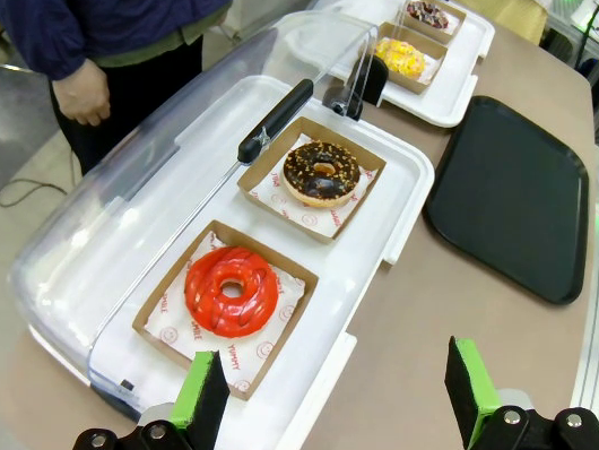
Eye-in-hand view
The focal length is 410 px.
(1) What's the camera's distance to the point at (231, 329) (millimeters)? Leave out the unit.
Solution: 368
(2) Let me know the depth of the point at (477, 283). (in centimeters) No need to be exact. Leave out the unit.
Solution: 47
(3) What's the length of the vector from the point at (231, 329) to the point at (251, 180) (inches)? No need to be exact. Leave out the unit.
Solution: 7
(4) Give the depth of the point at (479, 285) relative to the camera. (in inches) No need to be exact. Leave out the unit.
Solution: 18
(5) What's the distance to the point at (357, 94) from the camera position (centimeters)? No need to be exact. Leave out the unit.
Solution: 52
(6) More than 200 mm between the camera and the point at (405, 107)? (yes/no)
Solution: Yes
